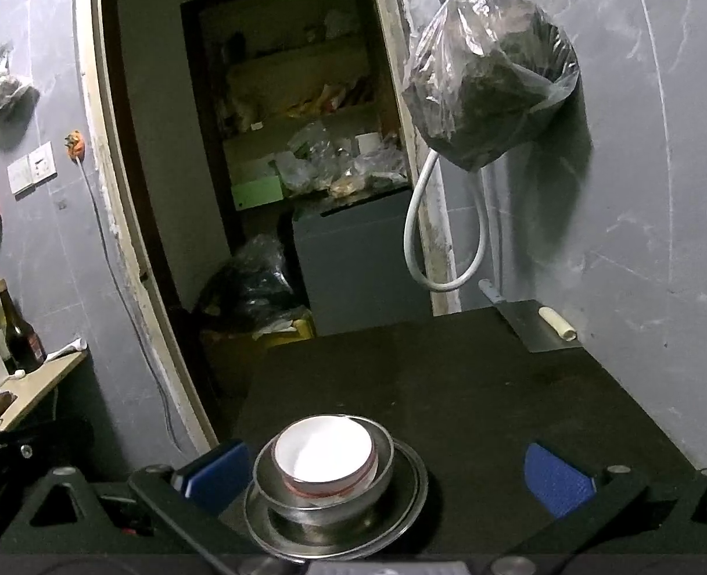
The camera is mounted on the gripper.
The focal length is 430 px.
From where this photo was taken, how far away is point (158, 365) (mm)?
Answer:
1060 millimetres
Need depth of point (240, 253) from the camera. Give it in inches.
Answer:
82.5 inches
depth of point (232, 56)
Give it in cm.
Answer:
201.8 centimetres
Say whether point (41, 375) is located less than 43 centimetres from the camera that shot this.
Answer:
no
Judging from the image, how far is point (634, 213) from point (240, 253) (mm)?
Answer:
1921 millimetres
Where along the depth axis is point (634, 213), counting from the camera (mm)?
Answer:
373 millimetres
